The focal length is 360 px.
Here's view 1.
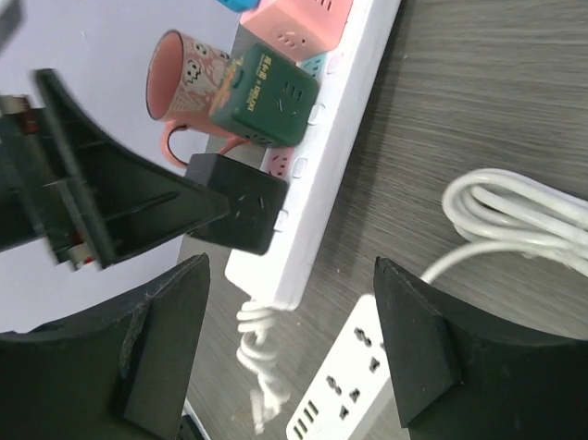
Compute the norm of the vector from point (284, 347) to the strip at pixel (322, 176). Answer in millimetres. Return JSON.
{"answer_mm": 190}
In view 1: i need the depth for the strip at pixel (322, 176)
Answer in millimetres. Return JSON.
{"answer_mm": 274}
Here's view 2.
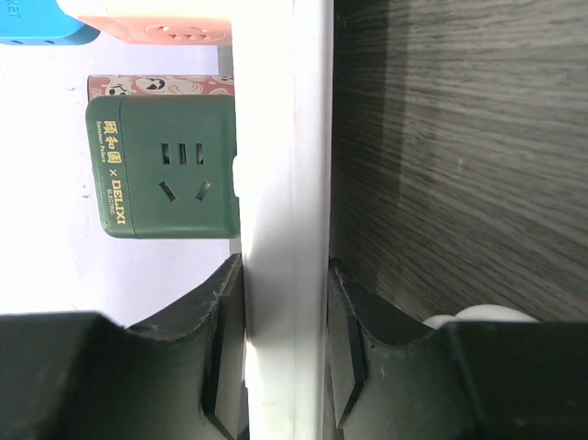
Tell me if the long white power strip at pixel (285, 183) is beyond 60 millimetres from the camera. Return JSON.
{"answer": true}
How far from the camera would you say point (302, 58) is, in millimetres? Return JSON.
{"answer_mm": 103}
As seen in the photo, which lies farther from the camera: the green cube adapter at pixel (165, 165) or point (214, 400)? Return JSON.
{"answer": "green cube adapter at pixel (165, 165)"}
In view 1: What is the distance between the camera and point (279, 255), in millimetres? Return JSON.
{"answer_mm": 287}
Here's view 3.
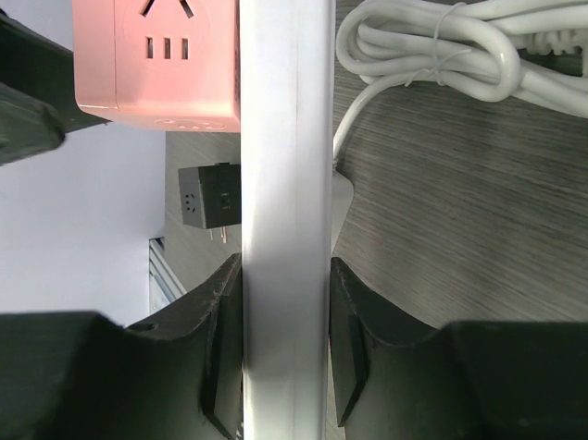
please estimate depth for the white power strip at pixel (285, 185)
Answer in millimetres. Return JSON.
{"answer_mm": 114}
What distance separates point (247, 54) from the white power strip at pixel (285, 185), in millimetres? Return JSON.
{"answer_mm": 41}
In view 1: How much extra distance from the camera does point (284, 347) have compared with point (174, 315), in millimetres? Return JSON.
{"answer_mm": 260}
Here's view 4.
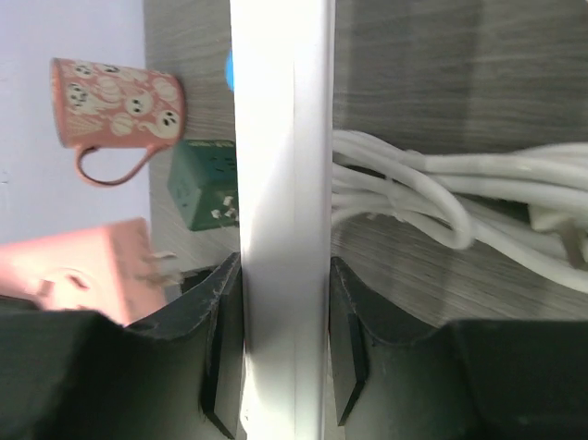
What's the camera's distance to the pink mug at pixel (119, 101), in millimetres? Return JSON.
{"answer_mm": 356}
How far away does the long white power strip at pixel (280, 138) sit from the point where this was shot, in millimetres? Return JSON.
{"answer_mm": 106}
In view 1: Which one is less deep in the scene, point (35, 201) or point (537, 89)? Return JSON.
{"answer": "point (35, 201)"}
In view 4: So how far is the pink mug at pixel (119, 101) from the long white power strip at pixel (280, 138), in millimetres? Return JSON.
{"answer_mm": 315}
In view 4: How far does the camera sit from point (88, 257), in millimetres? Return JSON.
{"answer_mm": 156}
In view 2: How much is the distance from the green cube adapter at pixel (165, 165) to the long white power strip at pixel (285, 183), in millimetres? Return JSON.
{"answer_mm": 57}
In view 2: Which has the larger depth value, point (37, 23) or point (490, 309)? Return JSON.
{"answer": "point (37, 23)"}
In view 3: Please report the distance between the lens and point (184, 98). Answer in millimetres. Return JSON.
{"answer_mm": 130}
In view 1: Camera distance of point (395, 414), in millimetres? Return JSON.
{"answer_mm": 273}
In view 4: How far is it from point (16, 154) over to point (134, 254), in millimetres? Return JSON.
{"answer_mm": 452}
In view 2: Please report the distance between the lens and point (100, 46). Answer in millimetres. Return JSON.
{"answer_mm": 402}
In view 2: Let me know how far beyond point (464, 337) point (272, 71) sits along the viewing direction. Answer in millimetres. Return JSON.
{"answer_mm": 68}
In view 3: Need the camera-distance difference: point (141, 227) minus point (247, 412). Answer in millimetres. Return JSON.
{"answer_mm": 548}
